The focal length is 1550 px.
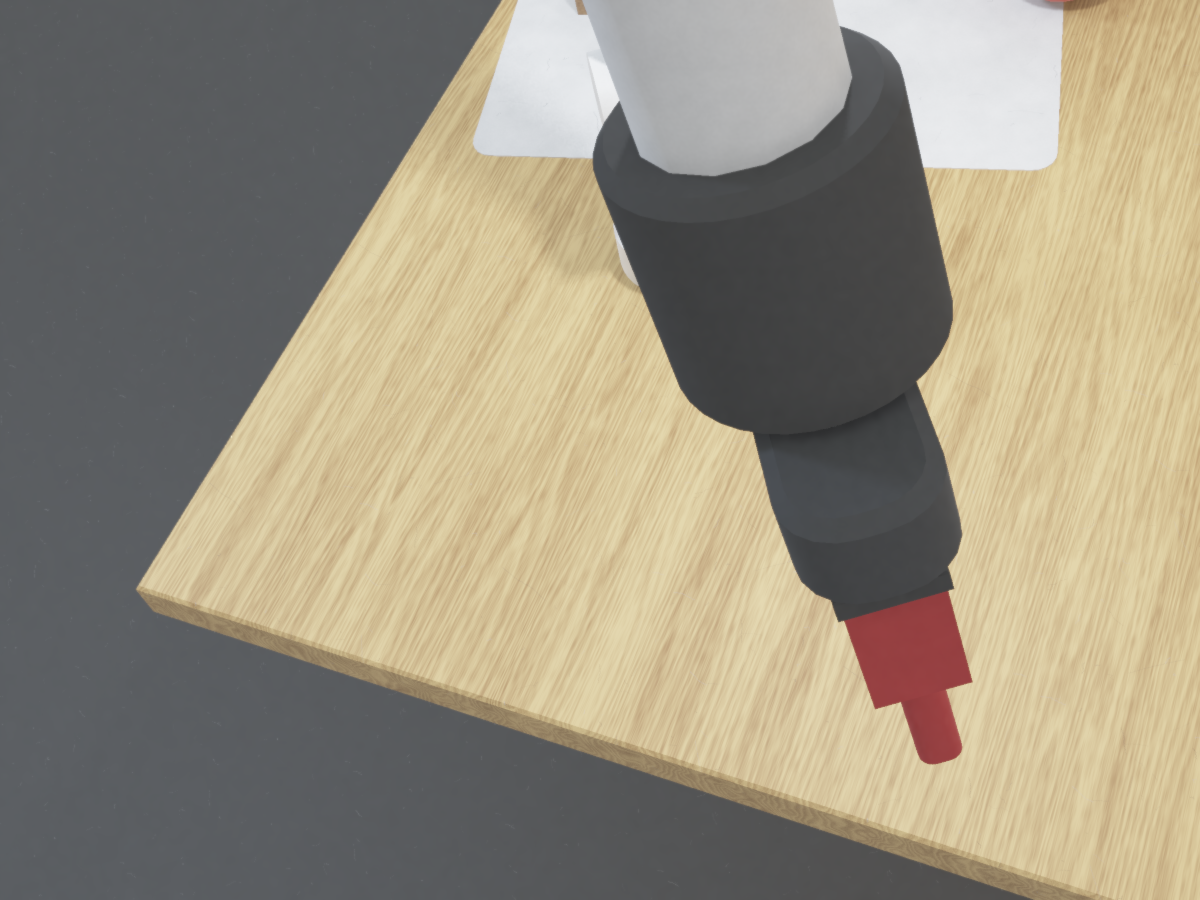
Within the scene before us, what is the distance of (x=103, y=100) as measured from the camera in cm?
226.7

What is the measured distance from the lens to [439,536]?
83.5 cm

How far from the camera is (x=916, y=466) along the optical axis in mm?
286

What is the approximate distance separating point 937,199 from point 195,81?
1.61 meters

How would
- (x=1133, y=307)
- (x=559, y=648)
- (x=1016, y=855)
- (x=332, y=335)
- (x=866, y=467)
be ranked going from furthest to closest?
(x=332, y=335)
(x=1133, y=307)
(x=559, y=648)
(x=1016, y=855)
(x=866, y=467)

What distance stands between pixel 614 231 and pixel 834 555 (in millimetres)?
631

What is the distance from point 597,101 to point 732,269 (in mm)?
576

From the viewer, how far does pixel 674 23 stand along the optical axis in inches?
9.67

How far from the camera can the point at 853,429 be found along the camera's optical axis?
0.977ft

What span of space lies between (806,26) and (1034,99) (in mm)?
748

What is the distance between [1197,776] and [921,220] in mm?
504

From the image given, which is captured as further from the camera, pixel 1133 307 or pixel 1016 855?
pixel 1133 307

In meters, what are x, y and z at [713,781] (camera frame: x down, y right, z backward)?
(0.159, 0.054, -0.742)

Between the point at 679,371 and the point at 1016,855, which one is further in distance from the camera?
the point at 1016,855

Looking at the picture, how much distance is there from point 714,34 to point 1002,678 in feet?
1.81

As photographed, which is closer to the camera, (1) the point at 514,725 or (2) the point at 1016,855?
(2) the point at 1016,855

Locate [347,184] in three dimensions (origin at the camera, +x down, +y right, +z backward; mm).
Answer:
(-358, -341, -2088)

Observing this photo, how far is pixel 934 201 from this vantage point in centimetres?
91.6

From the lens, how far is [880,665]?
1.075 ft

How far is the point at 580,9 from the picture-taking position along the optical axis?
1.05 m

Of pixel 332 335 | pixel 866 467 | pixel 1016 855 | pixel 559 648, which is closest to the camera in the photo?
pixel 866 467

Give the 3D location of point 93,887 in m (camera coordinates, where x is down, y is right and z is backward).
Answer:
(0.443, -0.513, -1.566)

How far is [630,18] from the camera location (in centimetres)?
24.8
